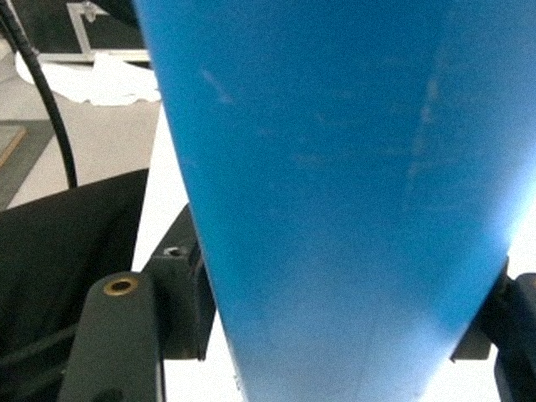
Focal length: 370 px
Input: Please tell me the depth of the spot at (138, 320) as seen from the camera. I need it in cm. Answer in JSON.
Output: {"estimate_cm": 6.1}
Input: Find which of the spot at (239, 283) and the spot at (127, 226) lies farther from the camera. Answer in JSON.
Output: {"estimate": "spot at (127, 226)"}
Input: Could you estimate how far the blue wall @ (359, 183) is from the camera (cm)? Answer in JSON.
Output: {"estimate_cm": 4.4}
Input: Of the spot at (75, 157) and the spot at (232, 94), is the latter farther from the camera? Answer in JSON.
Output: {"estimate": false}
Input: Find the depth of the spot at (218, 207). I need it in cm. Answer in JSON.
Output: {"estimate_cm": 5.1}
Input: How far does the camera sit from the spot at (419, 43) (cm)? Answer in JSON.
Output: {"estimate_cm": 3.4}
